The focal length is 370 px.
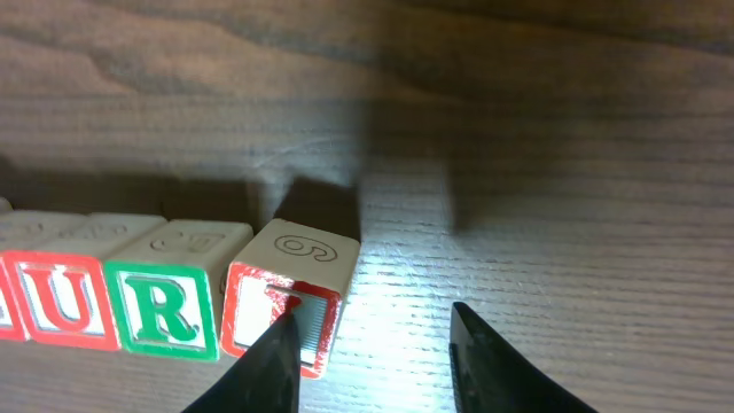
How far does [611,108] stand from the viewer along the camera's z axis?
3.84 inches

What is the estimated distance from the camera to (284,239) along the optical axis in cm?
11.0

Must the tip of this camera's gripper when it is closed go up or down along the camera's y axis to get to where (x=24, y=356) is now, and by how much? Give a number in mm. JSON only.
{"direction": "down", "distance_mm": 29}

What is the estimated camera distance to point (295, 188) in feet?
0.38

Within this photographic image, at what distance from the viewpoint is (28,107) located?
119mm

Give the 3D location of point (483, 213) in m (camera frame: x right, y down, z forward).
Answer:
(0.036, 0.003, 0.111)

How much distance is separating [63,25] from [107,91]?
21mm

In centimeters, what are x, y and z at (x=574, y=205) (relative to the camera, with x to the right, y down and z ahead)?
(6.1, 0.0, 10.7)

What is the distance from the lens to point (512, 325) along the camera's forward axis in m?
0.12

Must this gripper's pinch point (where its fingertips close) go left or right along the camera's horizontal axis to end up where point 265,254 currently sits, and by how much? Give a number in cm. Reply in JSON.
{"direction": "left", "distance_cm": 2.6}

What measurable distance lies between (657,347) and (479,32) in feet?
0.37

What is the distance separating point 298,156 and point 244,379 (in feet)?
0.22

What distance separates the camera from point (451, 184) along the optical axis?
0.11 m

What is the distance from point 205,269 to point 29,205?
0.09 m

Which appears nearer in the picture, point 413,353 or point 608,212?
point 608,212

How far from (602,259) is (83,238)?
0.15m

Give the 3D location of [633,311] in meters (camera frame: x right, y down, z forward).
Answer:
(0.084, 0.033, 0.114)

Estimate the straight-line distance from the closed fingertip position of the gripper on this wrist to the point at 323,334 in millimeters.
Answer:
10

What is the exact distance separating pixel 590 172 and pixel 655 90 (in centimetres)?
2.5

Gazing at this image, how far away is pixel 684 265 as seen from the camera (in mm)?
108

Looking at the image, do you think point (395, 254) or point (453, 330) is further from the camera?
point (395, 254)

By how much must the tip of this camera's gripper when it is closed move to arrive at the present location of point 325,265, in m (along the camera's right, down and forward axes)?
(-0.010, -0.018, 0.006)

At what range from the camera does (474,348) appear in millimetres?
74

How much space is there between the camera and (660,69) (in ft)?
0.31

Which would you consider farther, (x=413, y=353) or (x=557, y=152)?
(x=413, y=353)
